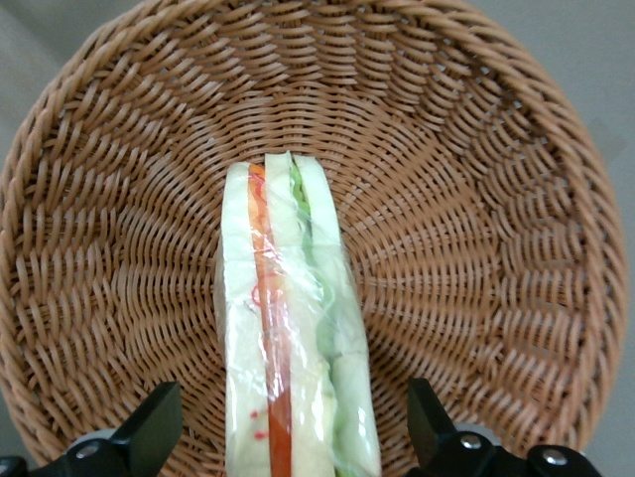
Behind pixel column 244, row 237, at a greater camera distance, sits pixel column 614, row 48, by 2.3 in.
The vector from pixel column 103, row 395 to pixel column 614, row 48 has a length of 13.5 in.
The range offset of pixel column 63, row 84 beyond pixel column 346, row 328 is 1.5 in.
Measured from the camera, pixel column 238, row 263 is 5.9 in away.
The distance separating pixel column 244, row 237 and pixel column 431, row 320 is roughly 4.6 in.
The depth of pixel column 431, row 320 is 8.4 in.
In this image, the depth of pixel column 103, row 395 is roughly 8.2 in.
A string stretched from pixel column 346, row 328 to pixel column 238, row 263 would measure 1.9 in.
